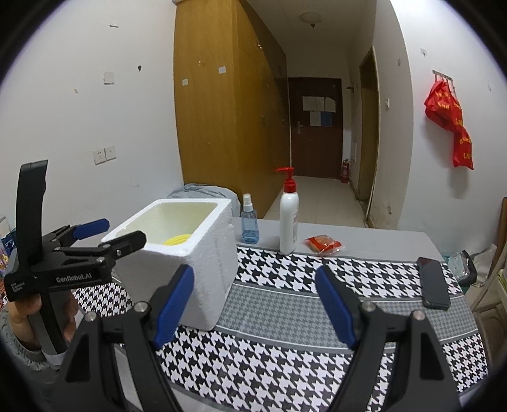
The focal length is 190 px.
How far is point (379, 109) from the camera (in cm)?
144.3
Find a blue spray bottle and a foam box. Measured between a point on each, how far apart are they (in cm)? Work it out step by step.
Blue spray bottle: pixel (249, 222), depth ~ 48.3 cm
Foam box: pixel (206, 263), depth ~ 24.3 cm
Difference in the image plane ~ 6.9 cm
Depth difference = 48.3 - 24.3 = 24.0 cm
Distance = sqrt(difference in the image plane**2 + depth difference**2) = sqrt(6.9**2 + 24.0**2) = 25.0 cm
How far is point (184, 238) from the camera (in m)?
0.329
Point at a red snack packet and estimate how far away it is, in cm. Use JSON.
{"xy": [322, 243], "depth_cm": 44.1}
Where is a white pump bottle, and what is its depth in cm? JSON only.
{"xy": [289, 215], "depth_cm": 40.6}
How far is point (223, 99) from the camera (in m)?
1.282
